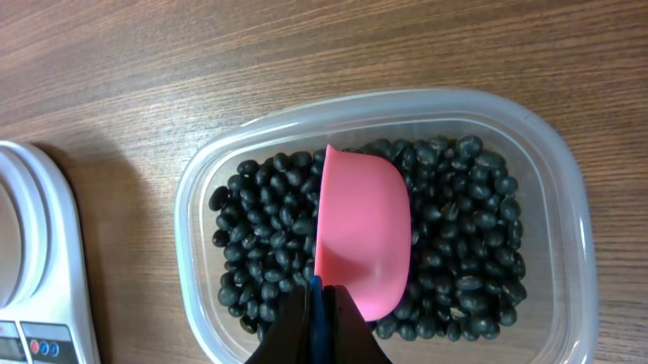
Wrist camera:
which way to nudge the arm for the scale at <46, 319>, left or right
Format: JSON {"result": "left"}
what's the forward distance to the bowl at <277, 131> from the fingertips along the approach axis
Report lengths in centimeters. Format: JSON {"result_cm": 5.6}
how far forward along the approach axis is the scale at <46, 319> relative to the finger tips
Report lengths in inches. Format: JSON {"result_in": 5.1}
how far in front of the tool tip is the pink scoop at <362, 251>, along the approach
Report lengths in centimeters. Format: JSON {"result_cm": 2.7}
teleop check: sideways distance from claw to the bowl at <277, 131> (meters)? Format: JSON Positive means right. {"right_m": -0.017}
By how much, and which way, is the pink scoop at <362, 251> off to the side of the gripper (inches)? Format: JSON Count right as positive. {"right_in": 0.6}
